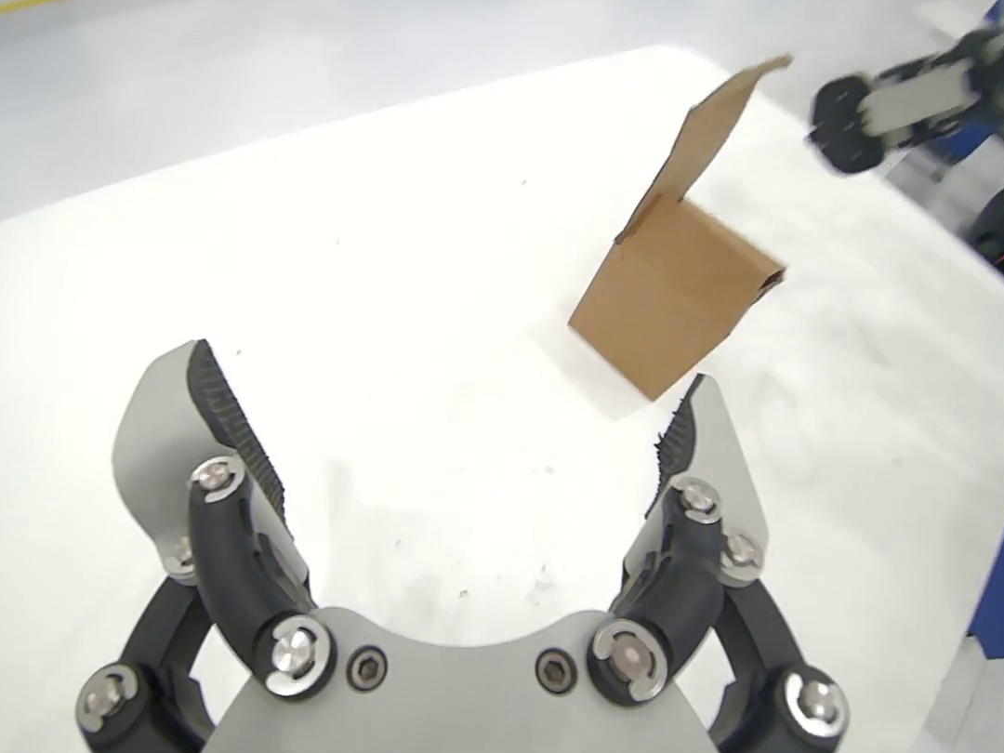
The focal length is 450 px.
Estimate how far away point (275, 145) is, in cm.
37.6
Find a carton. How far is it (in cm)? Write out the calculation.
Position in the image: (678, 303)
Endpoints: (649, 187), (784, 265)
Apparent span = √((784 − 649)² + (265 − 187)²) = 156 px
True span ≈ 7.9 cm
Depth = focal length × true span ÷ apparent span = 450 × 7.9 ÷ 156 = 22.8 cm
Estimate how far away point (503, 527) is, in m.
0.241
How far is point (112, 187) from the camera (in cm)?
32.5
